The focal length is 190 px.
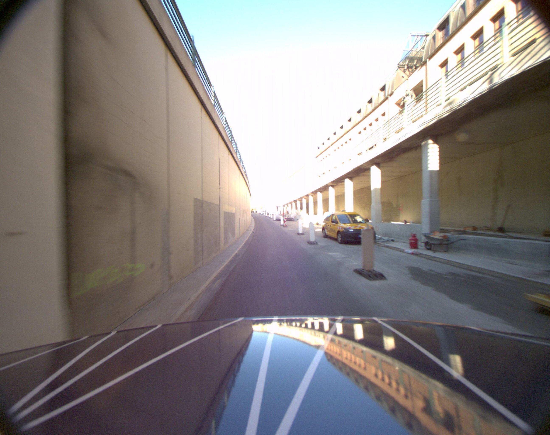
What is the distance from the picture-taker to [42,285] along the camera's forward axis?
5.96 feet

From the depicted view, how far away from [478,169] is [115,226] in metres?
15.7

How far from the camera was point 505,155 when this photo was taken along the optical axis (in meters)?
9.36

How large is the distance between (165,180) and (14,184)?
2.36 metres

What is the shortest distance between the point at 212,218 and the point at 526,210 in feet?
44.7

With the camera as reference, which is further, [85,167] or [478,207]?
[478,207]

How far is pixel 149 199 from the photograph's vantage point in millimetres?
3393

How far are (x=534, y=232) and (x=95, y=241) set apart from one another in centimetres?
1474

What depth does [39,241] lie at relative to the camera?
1.80 m

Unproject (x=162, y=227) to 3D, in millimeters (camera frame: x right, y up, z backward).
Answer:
(-2225, -147, -3763)

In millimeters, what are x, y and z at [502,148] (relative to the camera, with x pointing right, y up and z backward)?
(11141, 3475, -9500)

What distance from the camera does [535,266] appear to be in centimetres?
489

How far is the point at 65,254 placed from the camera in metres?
2.00

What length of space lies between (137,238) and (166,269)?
113 cm

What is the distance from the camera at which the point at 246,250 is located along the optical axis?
9986mm

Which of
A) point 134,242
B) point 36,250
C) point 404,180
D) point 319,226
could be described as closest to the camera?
point 36,250

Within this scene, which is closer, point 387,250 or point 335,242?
point 387,250

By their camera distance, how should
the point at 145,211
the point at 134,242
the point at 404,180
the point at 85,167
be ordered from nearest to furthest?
the point at 85,167
the point at 134,242
the point at 145,211
the point at 404,180

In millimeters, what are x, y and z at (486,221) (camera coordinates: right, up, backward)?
(11168, -94, -10267)

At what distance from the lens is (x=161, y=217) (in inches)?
149

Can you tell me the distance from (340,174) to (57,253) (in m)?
17.0

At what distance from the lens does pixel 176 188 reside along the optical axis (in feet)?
14.4

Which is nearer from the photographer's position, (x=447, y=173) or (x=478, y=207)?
(x=478, y=207)
